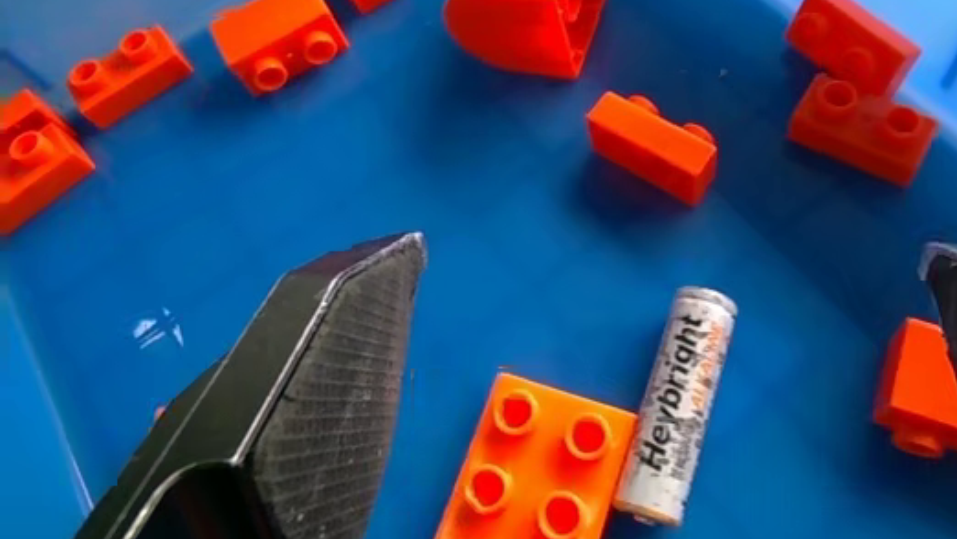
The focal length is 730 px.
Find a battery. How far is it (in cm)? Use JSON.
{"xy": [673, 407], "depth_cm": 14.5}
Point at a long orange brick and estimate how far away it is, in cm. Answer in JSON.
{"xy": [492, 517], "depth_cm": 14.0}
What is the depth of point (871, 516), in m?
0.143
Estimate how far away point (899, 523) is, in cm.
14.2
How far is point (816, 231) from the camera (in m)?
0.173
